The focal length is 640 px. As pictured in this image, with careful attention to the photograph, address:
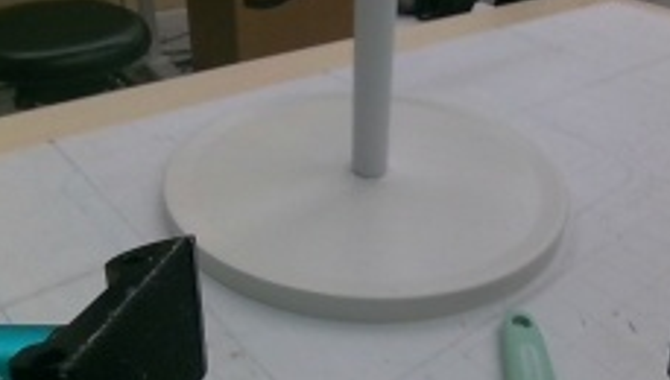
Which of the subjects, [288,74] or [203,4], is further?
[203,4]

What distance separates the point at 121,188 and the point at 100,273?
0.231 ft

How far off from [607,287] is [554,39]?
0.36 m

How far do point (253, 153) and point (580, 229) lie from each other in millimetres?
179

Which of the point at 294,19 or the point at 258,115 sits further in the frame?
the point at 294,19

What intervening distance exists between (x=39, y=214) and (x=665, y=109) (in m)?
0.42

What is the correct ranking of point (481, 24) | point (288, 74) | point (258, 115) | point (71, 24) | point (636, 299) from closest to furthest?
point (636, 299), point (258, 115), point (288, 74), point (481, 24), point (71, 24)

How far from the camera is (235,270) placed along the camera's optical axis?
0.880 ft

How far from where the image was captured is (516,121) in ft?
1.40

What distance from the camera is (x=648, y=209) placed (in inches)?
13.31

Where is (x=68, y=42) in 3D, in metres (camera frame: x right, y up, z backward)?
(-0.439, 0.243, -1.105)

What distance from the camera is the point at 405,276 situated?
10.49 inches

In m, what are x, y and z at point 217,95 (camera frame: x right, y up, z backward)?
(-0.079, 0.064, -0.446)

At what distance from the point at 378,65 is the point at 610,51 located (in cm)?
34.5

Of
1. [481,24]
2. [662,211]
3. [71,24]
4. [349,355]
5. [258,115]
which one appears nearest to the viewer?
[349,355]

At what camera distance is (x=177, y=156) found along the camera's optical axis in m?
0.35

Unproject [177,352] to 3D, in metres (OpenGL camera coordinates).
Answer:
(-0.023, -0.024, -0.094)

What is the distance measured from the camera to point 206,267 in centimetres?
28.0

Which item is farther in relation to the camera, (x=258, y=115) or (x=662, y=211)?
(x=258, y=115)

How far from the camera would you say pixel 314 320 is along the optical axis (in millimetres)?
258

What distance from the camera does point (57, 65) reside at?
3.543 feet

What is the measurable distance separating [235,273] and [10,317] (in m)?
0.09

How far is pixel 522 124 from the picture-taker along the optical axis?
42.4 centimetres
